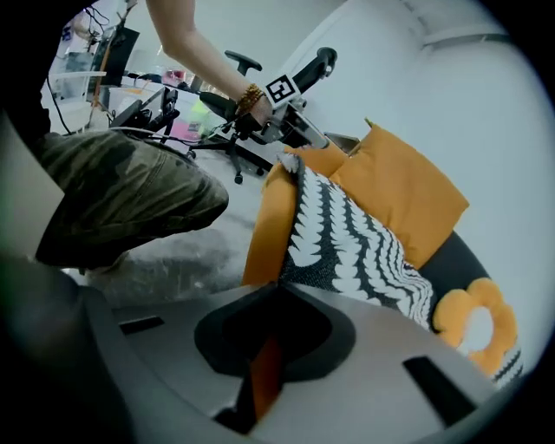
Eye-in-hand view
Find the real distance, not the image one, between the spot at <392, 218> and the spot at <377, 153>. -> Approximately 25.6 cm.
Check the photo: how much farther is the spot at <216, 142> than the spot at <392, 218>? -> About 58.2 cm further away.
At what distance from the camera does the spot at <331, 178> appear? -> About 54.4 cm from the camera.
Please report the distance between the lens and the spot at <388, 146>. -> Roughly 38.5 cm from the viewpoint.
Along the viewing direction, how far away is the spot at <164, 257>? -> It's roughly 36.4 cm from the lens.
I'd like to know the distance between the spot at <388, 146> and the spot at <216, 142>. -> 119.9 cm or so.
